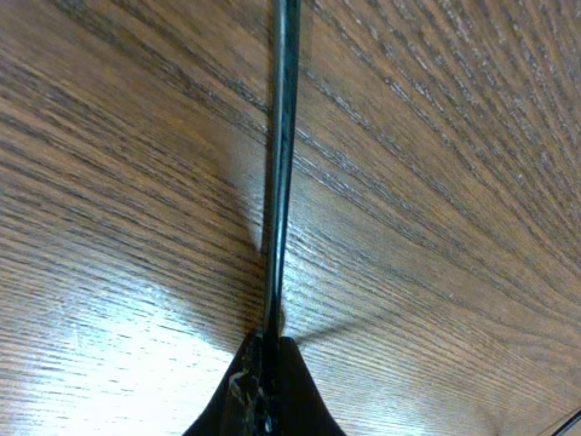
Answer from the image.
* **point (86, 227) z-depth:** 62 mm
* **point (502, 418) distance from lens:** 212 mm
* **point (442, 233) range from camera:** 94 mm
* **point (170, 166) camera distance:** 60 mm
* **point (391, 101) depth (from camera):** 67 mm
